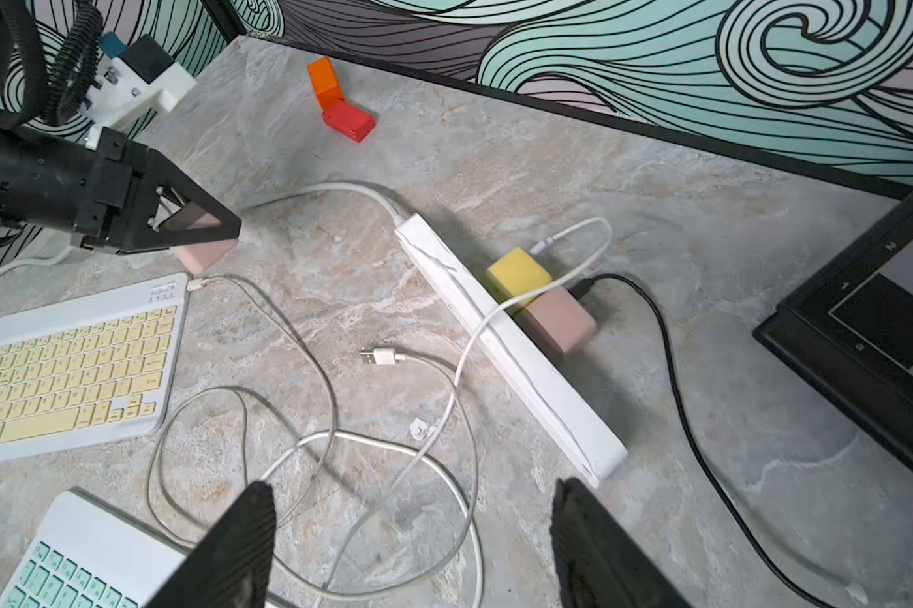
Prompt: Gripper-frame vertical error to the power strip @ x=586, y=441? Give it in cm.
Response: 12.1 centimetres down

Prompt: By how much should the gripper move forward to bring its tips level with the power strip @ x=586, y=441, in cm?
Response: 12.5 centimetres

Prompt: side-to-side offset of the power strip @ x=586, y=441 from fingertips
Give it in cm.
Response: 10.6 centimetres right

